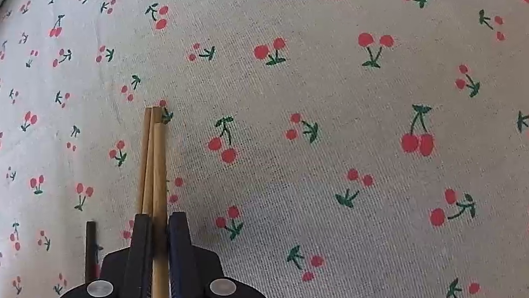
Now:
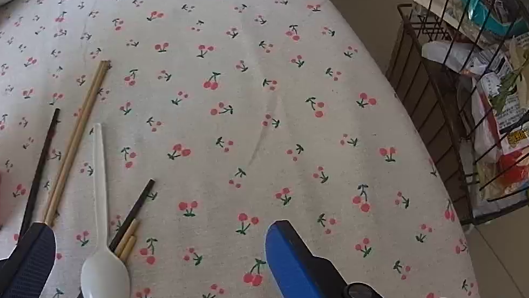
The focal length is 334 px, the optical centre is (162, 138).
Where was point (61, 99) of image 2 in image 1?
[91, 199]
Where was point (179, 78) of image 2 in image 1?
[340, 132]
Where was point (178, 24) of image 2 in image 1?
out of view
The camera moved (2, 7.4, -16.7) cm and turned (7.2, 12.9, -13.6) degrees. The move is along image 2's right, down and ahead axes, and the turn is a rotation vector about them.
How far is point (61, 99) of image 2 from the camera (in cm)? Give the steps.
In image 1: (91, 199)
Lens distortion: small
With the camera's turn undone = (91, 199) rotated by (-7.2, -12.9, 13.6) degrees = (-16, 220)
Parallax in y = 220 - 99 = 121 px
Pixels from centre = 220 - 138 = 82 px
Depth = (focal length * move down - pixels from centre * move ahead) / parallax = (334 * 7.4 - 82 * (-16.7)) / 121 = (2471.6 - (-1369.4)) / 121 = 3841 / 121 = 31.7 cm
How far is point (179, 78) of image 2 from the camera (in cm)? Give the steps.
In image 1: (340, 132)
Lens distortion: too large to triangulate
Depth by eye ≈ 28.0 cm
